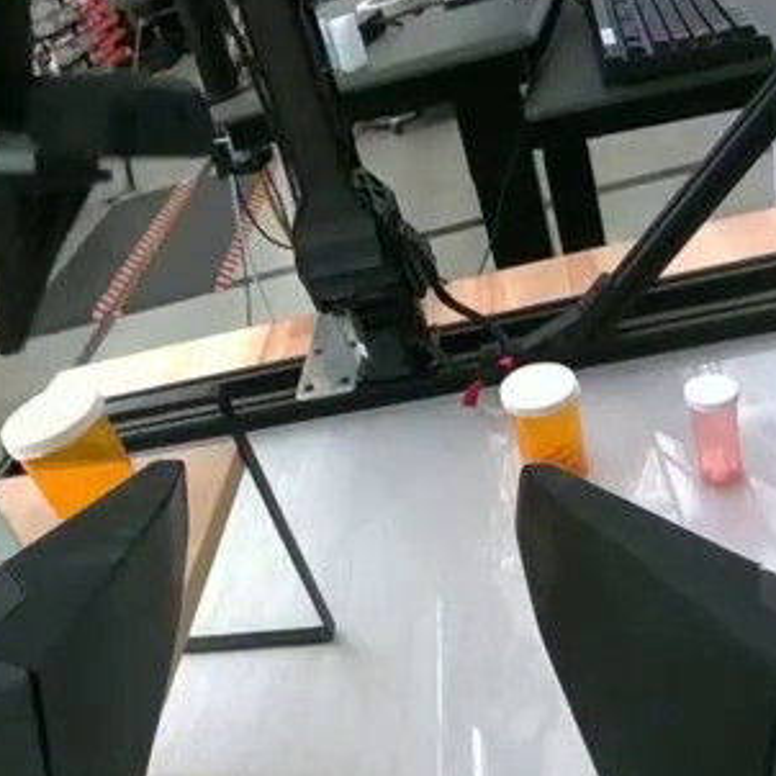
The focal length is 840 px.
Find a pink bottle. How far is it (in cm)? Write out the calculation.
Pixel: (710, 391)
Opposite edges: (710, 373), (717, 484)
Apparent size = sqrt((717 - 710)^2 + (484 - 373)^2) = 111 px
Actual size ≈ 6.6 cm
Depth = focal length * actual size / apparent size = 840 * 6.6 / 111 = 49.9 cm
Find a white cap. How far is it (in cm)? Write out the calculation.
Pixel: (538, 386)
Opposite edges: (502, 389), (579, 389)
Apparent size = 579 - 502 = 77 px
Actual size ≈ 4.5 cm
Depth = focal length * actual size / apparent size = 840 * 4.5 / 77 = 49.1 cm
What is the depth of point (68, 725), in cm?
6.4
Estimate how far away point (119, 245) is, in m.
3.790
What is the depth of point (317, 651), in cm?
47.7
